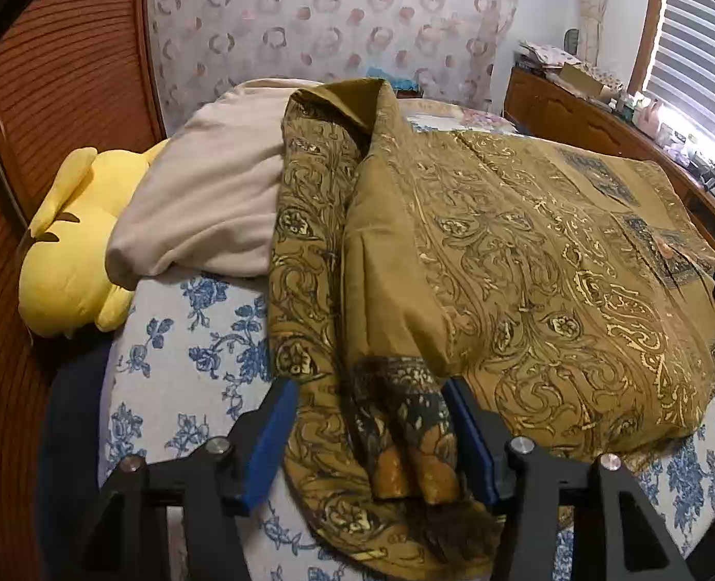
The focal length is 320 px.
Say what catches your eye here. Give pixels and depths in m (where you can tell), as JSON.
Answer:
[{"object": "mustard cloth", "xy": [529, 279], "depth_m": 0.153}, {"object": "beige cloth", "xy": [204, 206], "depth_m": 0.175}, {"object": "yellow plush toy", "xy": [70, 268]}]

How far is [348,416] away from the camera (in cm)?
11.7

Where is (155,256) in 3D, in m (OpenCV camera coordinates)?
(-0.120, -0.021, 0.160)

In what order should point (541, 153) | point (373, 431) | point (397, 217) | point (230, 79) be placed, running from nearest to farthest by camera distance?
point (373, 431), point (397, 217), point (541, 153), point (230, 79)

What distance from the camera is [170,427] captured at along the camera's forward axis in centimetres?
11.1

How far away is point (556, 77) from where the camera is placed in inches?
51.07

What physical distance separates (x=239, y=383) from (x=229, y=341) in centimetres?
2.3

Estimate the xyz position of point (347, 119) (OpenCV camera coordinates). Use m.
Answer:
(-0.010, -0.145, 0.241)

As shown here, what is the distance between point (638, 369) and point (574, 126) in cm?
185.7

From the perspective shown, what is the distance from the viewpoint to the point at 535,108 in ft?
5.12

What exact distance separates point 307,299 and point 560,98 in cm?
203.4

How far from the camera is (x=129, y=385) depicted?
0.12m

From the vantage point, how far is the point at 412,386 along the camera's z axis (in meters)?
0.10

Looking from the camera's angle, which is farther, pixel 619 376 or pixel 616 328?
pixel 616 328

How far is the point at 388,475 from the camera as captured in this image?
0.10m

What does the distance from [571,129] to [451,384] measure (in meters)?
1.93

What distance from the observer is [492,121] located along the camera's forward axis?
1213 millimetres
